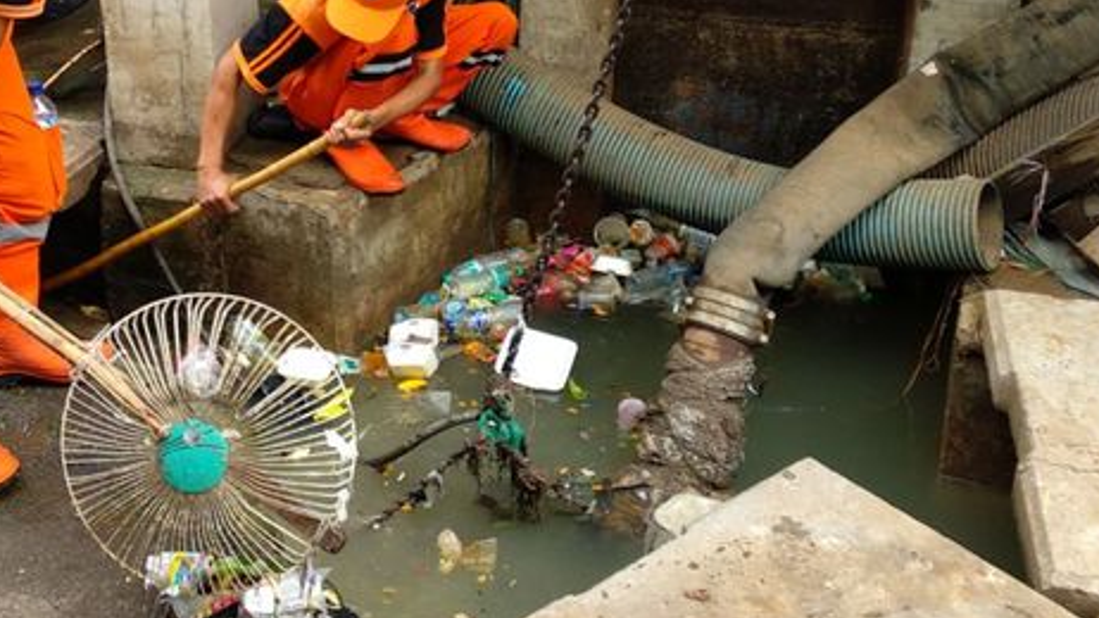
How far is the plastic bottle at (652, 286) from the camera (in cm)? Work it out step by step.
Endpoints: (624, 284), (685, 284)
Actual size ≈ 27.2 cm
Apparent size = 685 - 624 = 61 px
Focal length ≈ 1200 px
Depth = focal length × actual size / apparent size = 1200 × 27.2 / 61 = 535.1 cm
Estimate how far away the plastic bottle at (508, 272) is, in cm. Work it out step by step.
Endpoints: (478, 257), (532, 257)
Actual size ≈ 24.5 cm
Apparent size = 532 - 478 = 54 px
Depth = focal length × actual size / apparent size = 1200 × 24.5 / 54 = 544.4 cm
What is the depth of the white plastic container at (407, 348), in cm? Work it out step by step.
Endpoints: (413, 317), (413, 379)
Actual size ≈ 24.1 cm
Apparent size = 379 - 317 = 62 px
Depth = focal length × actual size / apparent size = 1200 × 24.1 / 62 = 466.5 cm
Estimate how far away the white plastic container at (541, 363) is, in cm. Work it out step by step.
Endpoints: (498, 349), (572, 371)
Actual size ≈ 30.0 cm
Apparent size = √((572 - 498)² + (371 - 349)²) = 77 px
Depth = focal length × actual size / apparent size = 1200 × 30.0 / 77 = 467.5 cm
